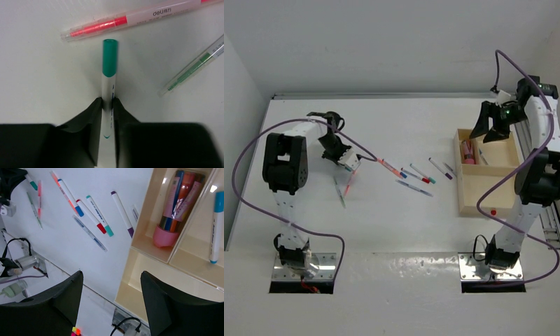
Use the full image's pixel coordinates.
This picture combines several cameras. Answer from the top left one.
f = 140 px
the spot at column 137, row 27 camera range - 4.1 inches.
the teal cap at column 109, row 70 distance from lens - 4.7 inches.
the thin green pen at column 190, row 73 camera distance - 4.9 inches.
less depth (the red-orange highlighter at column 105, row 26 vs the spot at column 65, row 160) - The spot at column 65, row 160.
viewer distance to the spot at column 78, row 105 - 6.1 inches.
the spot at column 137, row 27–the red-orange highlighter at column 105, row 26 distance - 1.0 inches.
